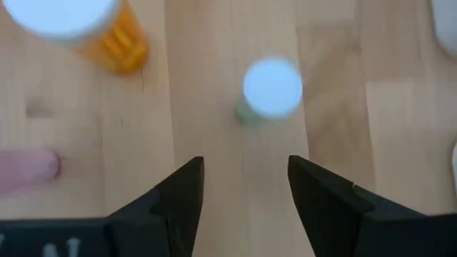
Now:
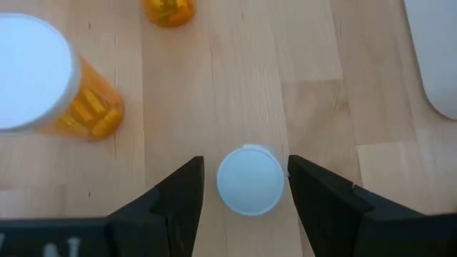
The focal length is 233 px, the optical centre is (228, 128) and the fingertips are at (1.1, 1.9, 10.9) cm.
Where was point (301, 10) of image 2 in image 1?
out of view
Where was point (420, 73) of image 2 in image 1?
[432, 10]
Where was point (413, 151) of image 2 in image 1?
[418, 90]
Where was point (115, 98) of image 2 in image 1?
[141, 34]
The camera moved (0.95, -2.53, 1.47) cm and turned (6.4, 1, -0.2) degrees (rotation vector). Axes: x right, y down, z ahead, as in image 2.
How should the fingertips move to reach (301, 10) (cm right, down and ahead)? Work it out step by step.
Same point in image 1: out of view, so can't triangulate
Estimated depth: about 18.2 cm
Right of the camera: about 5.8 cm
Down from the camera: about -9.4 cm
From the fingertips = (right, down, depth) - fingertips = (5.8, -9.4, 18.2) - (1.1, 1.9, 10.9) = (4.7, -11.3, 7.3) cm
Would closing now pinch that exact spot? no
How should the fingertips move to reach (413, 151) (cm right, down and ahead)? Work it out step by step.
Same point in image 1: (418, 90)
Lens distortion: small
Without the rotation = (418, 90) rotated by (-6.4, -1, 0.2) degrees = (409, 117)
Parallax in y = 117 - 151 = -34 px
Pixels from centre = 117 - 128 = -11 px
Depth = (focal length * move down - pixels from centre * move ahead) / parallax = (233 * (-2.53) - (-11) * 1.47) / (-34) = (-589.49 - (-16.17)) / (-34) = -573.32 / (-34) = 16.9 cm
Right of the camera: about 13.6 cm
Down from the camera: about 1.7 cm
From the fingertips = (right, down, depth) - fingertips = (13.6, 1.7, 16.9) - (1.1, 1.9, 10.9) = (12.5, -0.2, 6.0) cm
Would closing now pinch that exact spot? no
